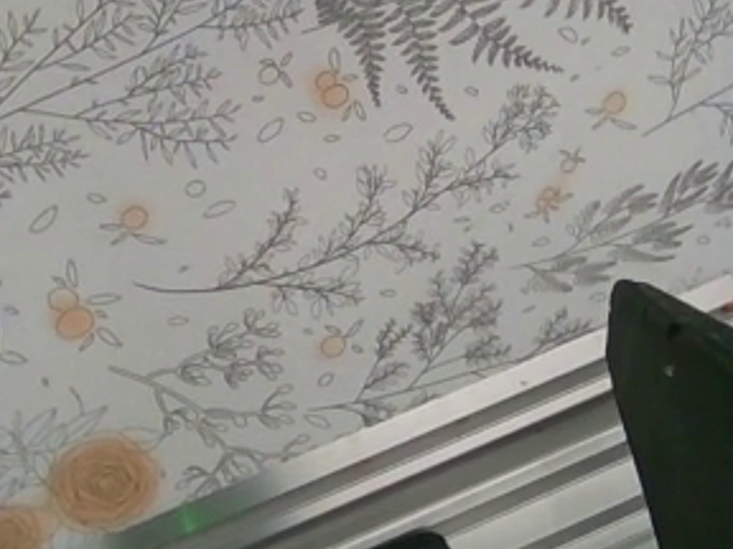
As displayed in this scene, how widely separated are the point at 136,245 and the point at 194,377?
5.6cm

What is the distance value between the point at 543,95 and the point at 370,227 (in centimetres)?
7.8

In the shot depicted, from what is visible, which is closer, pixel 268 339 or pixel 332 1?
pixel 332 1

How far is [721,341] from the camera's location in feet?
0.40

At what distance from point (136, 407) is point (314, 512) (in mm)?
87

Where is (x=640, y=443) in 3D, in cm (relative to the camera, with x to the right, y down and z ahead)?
(3.7, 2.3, 14.3)

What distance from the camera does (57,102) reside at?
0.31 metres

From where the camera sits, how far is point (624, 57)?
363 mm

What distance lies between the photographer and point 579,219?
384 mm

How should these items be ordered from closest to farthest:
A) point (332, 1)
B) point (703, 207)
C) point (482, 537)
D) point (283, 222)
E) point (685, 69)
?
point (332, 1)
point (283, 222)
point (685, 69)
point (703, 207)
point (482, 537)

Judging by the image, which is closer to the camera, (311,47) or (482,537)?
(311,47)

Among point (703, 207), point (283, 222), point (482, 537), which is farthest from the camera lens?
point (482, 537)

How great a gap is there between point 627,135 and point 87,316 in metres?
0.21

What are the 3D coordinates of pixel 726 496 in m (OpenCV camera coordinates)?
(0.040, 0.025, 0.118)

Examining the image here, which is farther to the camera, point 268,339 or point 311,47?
point 268,339

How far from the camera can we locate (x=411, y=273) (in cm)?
37.1

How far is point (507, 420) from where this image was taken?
0.41m

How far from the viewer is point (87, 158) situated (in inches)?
12.52

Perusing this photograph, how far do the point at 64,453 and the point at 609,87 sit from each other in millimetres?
237

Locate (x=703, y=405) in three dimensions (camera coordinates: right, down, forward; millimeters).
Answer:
(40, 15, 123)

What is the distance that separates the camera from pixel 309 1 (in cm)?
32.0

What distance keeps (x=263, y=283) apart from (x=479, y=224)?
0.272 ft

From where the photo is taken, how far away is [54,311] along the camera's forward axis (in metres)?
0.34
